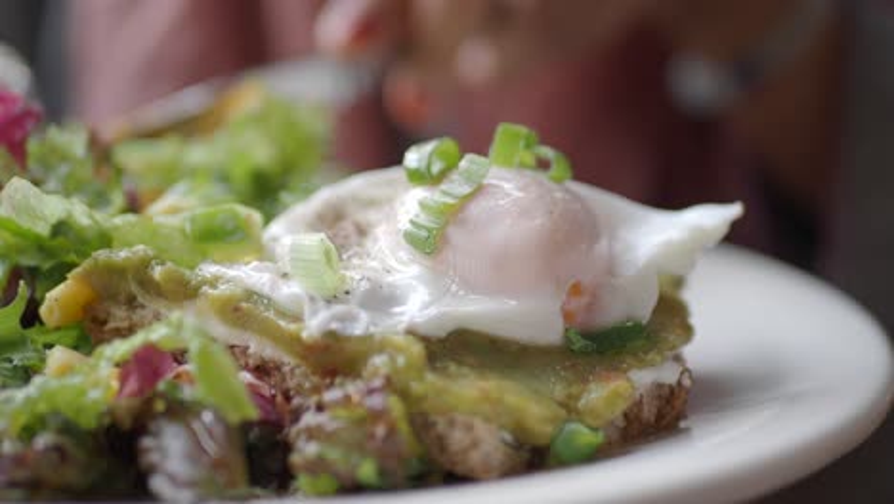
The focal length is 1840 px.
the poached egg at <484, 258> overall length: 9.2 cm
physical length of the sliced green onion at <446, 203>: 2.0 cm
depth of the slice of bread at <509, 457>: 29.7 cm
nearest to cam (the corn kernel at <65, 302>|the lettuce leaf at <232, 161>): The corn kernel
